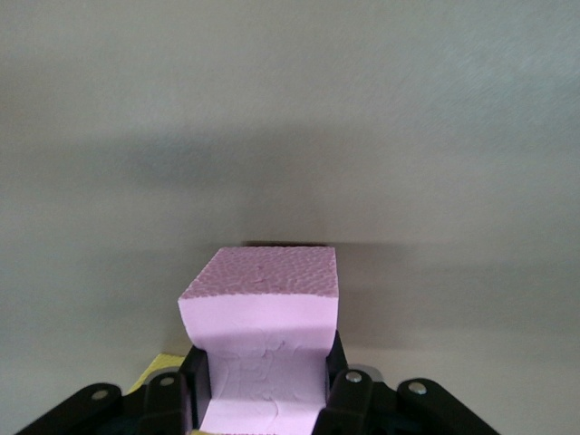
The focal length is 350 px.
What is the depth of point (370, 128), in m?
0.168
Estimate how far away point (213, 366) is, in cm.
13.4
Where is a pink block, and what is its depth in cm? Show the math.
Location: (260, 307)
Endpoints: (192, 341), (332, 341)
Size in the image = 332 - 192 = 140 px
True size: about 5.2 cm
Distance = focal length * true size / size in the image = 350 * 5.2 / 140 = 13.0 cm
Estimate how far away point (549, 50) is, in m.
0.147
